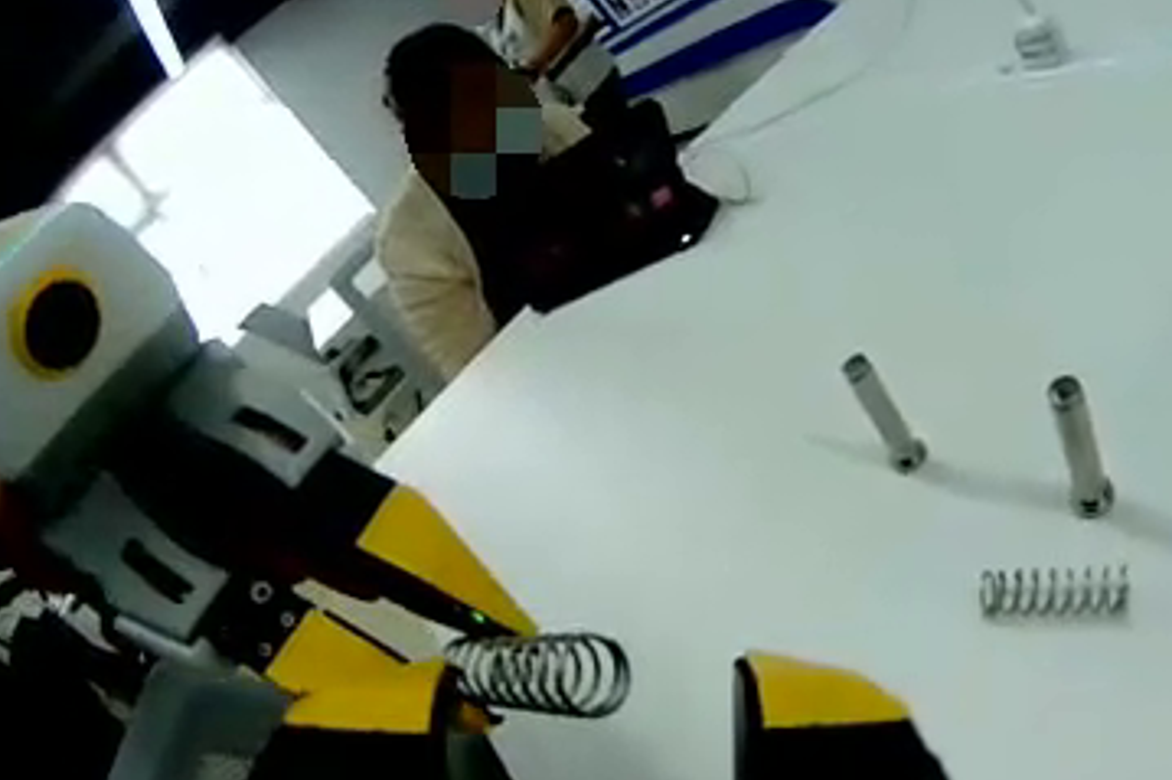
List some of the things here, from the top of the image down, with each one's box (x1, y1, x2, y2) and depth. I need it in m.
metal pin: [842, 352, 927, 473]; 0.259 m
metal pin: [1048, 375, 1113, 519]; 0.182 m

